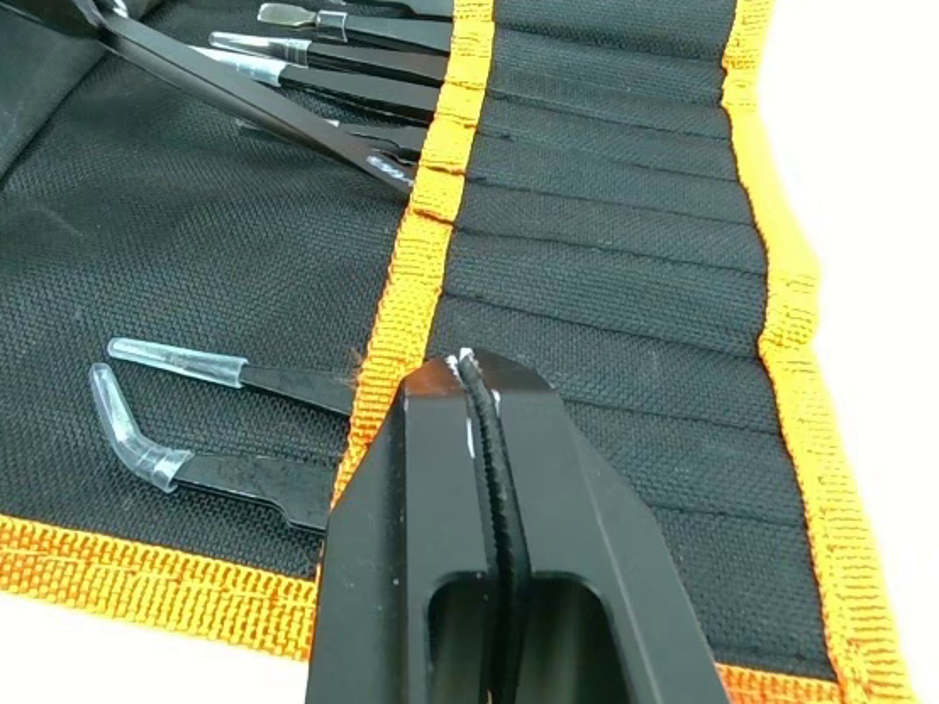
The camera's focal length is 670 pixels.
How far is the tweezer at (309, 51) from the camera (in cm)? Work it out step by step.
Physical size ≈ 5.5 cm
Edges: (209, 38), (445, 71)
Size in pixels = √((445 − 209)² + (71 − 38)²) = 238 px
Distance = focal length × physical size / size in pixels = 670 × 5.5 / 238 = 15.5 cm
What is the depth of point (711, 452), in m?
0.099
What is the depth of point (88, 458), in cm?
9.8
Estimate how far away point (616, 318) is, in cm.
11.1
